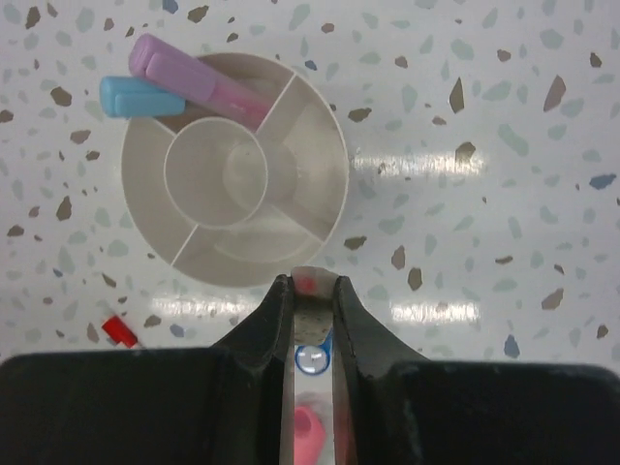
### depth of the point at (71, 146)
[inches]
Roughly 13.7 in.

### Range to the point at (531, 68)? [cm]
Around 29.6 cm.

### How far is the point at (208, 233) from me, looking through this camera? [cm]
It's about 30.3 cm away.

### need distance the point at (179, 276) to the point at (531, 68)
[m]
Best guess: 0.346 m.

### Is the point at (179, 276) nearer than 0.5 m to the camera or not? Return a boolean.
True

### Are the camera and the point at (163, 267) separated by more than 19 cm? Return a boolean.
True

